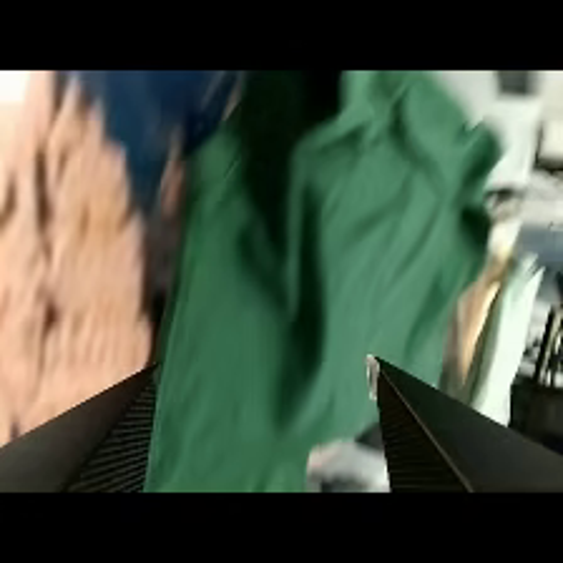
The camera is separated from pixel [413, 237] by 22.6 inches.
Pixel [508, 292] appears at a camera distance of 37.2 inches.
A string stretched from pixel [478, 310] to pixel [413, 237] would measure 17.2 inches.
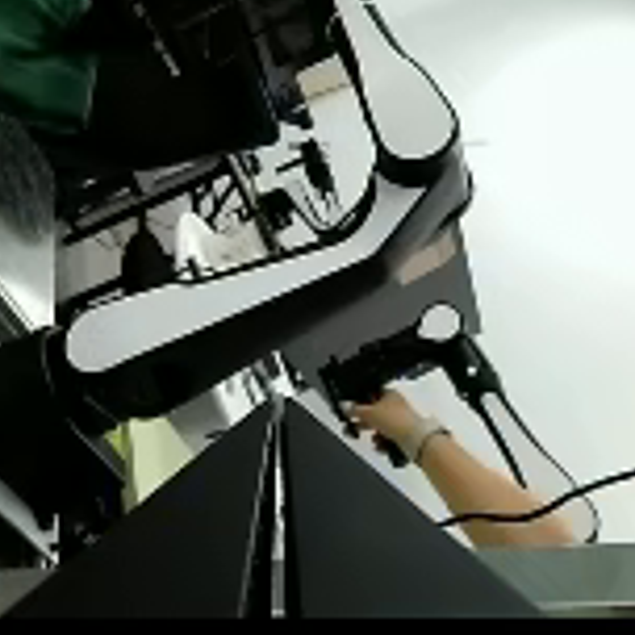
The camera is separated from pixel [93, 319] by 28.9 inches.
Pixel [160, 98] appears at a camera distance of 63.7 inches.
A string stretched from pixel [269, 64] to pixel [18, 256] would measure 31.0 inches.
